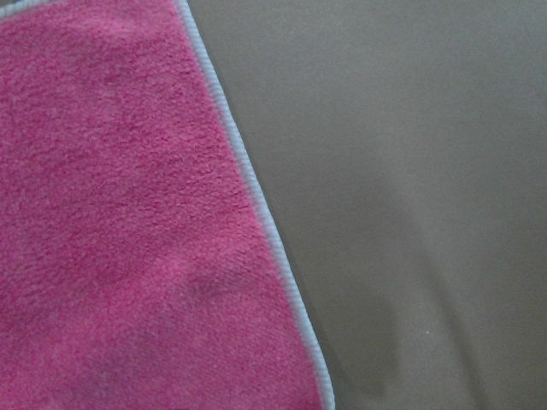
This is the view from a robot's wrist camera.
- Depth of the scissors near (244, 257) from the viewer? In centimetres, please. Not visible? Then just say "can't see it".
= can't see it
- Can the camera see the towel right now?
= yes
